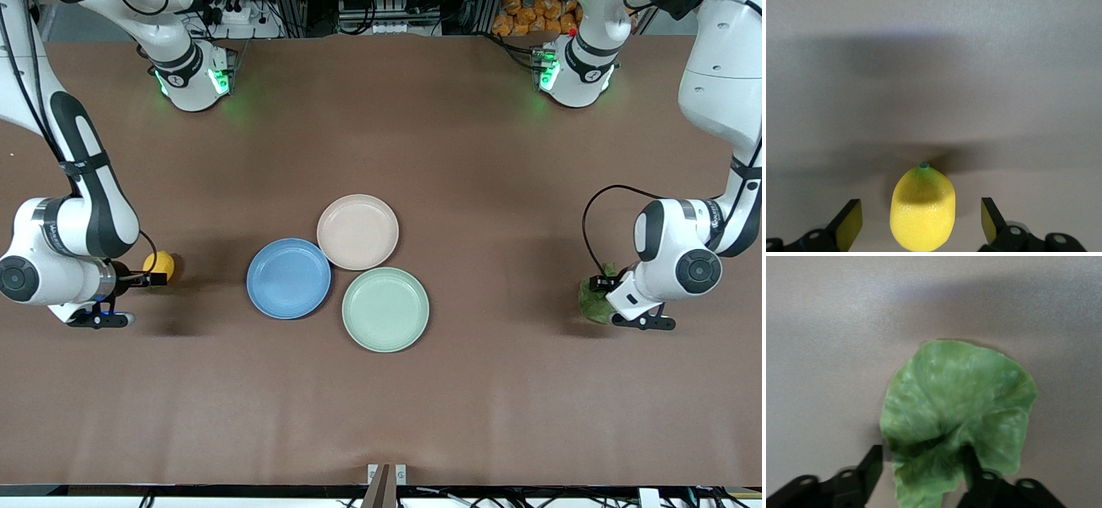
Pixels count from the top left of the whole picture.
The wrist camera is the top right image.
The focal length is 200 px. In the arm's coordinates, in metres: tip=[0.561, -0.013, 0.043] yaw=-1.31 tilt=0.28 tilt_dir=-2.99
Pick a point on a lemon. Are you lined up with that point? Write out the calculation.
Lemon: at (922, 213)
Where the gripper would land: (922, 200)
Gap right in the image: about 0.001 m
Gap up in the image: about -0.008 m
Image right, in the arm's axes = (cos(yaw), sin(yaw)) = (cos(-1.31), sin(-1.31)) = (0.258, -0.966)
Image up, in the arm's axes = (-sin(yaw), cos(yaw)) = (0.966, 0.258)
Move = gap right * image right + gap up * image up = 0.001 * (0.258, -0.966) + (-0.008) * (0.966, 0.258) = (-0.007, -0.003) m
Goal = tip + move = (0.561, -0.013) + (-0.007, -0.003) = (0.554, -0.016) m
Length of the move = sqrt((-0.007)^2 + (-0.003)^2) = 0.008 m
Lined up (within 0.02 m)? 0.008 < 0.02, so yes
